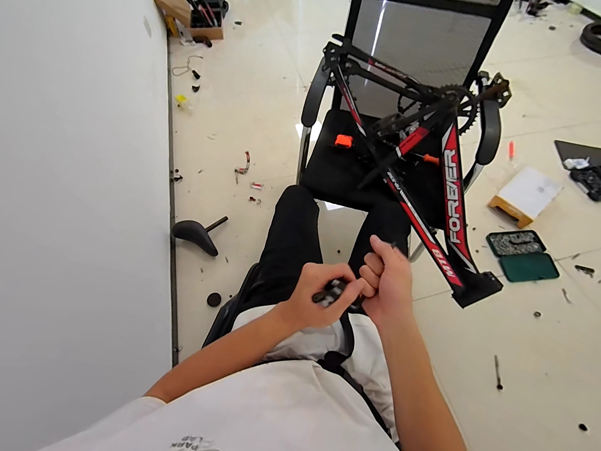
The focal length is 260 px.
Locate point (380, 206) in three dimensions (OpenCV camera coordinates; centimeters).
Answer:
(22.6, -5.4, 73.3)

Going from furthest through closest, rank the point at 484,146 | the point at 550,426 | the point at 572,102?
the point at 572,102
the point at 550,426
the point at 484,146

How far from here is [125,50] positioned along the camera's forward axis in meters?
1.274

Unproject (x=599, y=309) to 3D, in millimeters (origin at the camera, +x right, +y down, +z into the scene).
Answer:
(1245, 350, 1077)

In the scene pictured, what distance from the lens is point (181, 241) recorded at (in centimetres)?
119.7

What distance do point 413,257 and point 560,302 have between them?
0.666m

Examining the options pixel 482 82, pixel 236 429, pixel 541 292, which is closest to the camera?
pixel 236 429

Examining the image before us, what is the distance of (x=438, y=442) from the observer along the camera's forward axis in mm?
327

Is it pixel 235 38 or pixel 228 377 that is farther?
pixel 235 38

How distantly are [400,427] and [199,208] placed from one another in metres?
1.178

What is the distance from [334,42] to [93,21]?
1102 millimetres

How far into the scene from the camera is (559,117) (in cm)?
177.8

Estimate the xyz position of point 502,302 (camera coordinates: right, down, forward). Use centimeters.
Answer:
(83.3, 31.6, 106.6)

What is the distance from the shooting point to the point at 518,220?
1.262 metres

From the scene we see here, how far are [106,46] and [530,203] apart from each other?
212.7 centimetres

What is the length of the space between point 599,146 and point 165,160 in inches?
99.35

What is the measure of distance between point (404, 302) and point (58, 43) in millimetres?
1415

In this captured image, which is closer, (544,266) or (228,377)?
(228,377)

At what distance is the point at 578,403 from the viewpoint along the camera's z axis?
0.925m

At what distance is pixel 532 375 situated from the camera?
967 millimetres

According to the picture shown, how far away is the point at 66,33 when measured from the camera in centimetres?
96.9

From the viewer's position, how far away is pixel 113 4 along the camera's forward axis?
1352 mm

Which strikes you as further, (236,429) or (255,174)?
(255,174)
